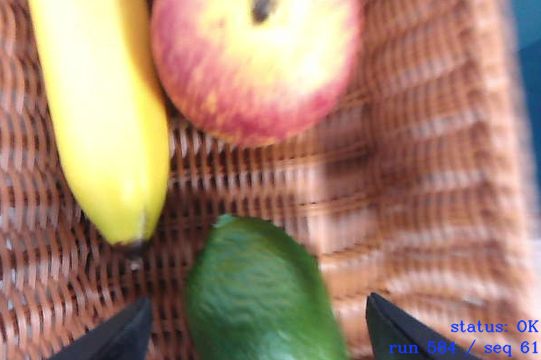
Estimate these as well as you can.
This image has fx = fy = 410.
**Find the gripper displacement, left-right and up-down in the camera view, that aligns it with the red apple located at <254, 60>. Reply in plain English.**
To center the red apple located at <254, 60> on the tool axis, the gripper moves 3 mm to the left and 70 mm up.

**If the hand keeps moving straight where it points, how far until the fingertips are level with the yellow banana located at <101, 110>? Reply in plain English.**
The approach-axis offset between the TCP and the yellow banana located at <101, 110> is 36 mm.

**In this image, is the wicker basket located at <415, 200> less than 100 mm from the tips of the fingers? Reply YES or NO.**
YES

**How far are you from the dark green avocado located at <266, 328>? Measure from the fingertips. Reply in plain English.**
The gap from the gripper tips to the dark green avocado located at <266, 328> is around 11 mm.

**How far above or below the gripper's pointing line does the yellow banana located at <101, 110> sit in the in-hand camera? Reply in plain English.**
Aligning the fingers with the yellow banana located at <101, 110>, as seen in the wrist camera, takes a vertical move of 54 mm up.

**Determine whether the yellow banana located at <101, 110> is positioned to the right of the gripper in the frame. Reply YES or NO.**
NO

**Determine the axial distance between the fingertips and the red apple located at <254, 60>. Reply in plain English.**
The along-axis distance from the fingertips to the red apple located at <254, 60> works out to 21 mm.

